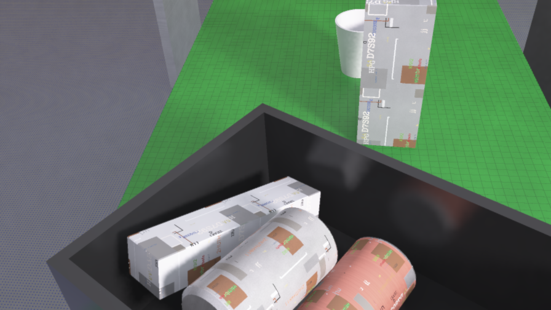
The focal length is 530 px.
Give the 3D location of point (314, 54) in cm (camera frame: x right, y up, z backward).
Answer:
(6.4, 16.4, -87.2)

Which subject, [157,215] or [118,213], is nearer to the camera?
[118,213]

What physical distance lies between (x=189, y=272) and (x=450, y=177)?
0.35 meters

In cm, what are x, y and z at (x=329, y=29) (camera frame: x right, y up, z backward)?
(9.4, 21.9, -93.6)

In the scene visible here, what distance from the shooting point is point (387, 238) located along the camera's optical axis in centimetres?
52.9

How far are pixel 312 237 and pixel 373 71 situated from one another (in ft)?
0.86

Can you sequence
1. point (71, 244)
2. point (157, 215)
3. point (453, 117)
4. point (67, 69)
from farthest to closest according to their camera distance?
point (67, 69) → point (453, 117) → point (157, 215) → point (71, 244)

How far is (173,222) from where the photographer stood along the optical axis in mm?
454

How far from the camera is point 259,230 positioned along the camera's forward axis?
1.425 ft

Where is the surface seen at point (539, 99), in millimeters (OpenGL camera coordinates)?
(368, 78, -746)

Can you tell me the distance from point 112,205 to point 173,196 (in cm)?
124.3

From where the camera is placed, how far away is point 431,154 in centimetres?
66.8

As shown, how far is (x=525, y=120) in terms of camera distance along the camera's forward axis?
71.0 cm

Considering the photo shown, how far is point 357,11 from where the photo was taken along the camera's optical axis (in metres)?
0.81

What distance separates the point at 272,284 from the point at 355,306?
0.264 ft

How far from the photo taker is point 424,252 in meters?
0.51

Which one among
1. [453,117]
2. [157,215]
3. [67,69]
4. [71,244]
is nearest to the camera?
[71,244]

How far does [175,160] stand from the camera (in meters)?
0.68

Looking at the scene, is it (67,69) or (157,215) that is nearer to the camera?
(157,215)

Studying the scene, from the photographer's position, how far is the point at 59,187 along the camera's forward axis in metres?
1.72

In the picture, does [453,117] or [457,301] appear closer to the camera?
[457,301]

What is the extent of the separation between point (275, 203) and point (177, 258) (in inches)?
4.54

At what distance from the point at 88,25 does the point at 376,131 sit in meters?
2.30
